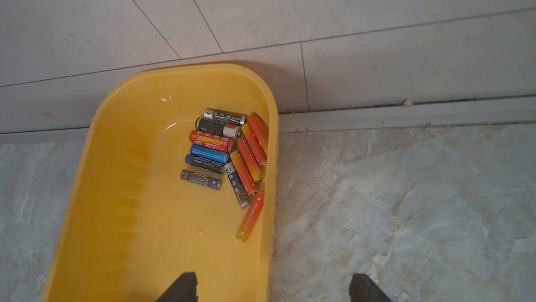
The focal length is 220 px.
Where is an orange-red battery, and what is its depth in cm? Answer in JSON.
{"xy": [215, 142], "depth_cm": 22.5}
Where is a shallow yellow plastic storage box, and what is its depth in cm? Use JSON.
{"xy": [148, 226], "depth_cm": 23.2}
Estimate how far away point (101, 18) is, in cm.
15.4
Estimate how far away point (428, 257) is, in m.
0.168
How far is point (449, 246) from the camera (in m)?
0.167
